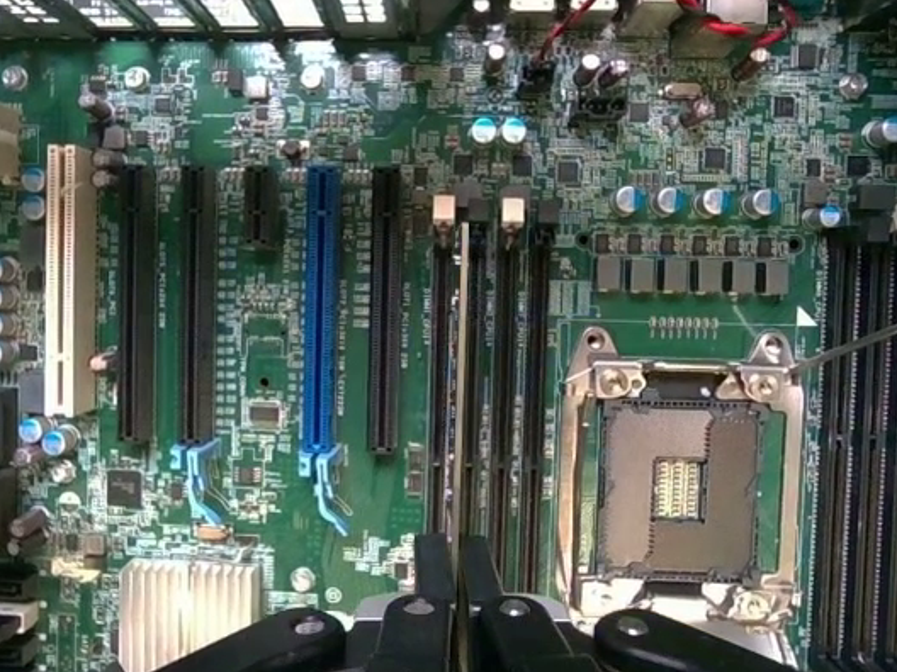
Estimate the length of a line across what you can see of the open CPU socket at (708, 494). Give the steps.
Real size ≈ 7.7 cm
Edges: (558, 490), (800, 497)
Apparent size = √((800 − 558)² + (497 − 490)²) = 242 px
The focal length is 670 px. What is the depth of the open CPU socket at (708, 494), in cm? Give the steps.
Depth = focal length × real size ÷ apparent size = 670 × 7.7 ÷ 242 = 21.3 cm
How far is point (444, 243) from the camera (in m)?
0.209
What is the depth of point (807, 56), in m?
0.208
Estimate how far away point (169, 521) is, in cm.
22.4
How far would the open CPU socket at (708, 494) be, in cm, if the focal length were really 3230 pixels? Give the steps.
Depth = focal length × real size ÷ apparent size = 3230 × 7.7 ÷ 242 = 102.8 cm
